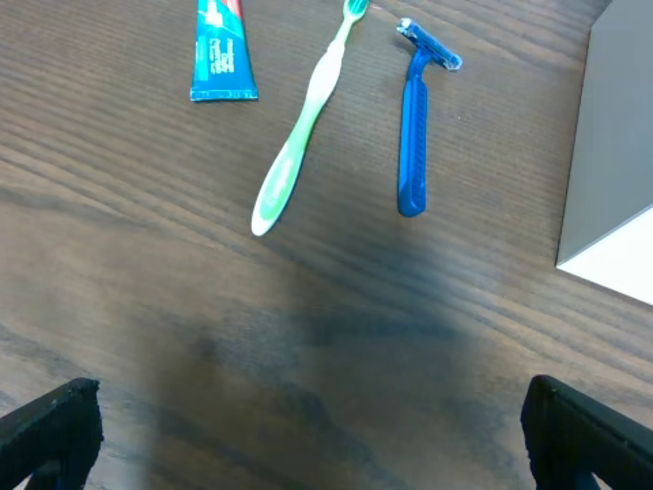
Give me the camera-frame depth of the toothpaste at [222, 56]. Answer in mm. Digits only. 236
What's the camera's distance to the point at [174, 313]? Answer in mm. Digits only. 182
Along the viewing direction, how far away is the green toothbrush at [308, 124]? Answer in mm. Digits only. 230
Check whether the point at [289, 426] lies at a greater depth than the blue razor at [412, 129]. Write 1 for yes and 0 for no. 0
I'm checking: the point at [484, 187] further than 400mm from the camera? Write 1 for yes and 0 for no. 0
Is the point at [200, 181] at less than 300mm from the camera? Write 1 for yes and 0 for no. 1
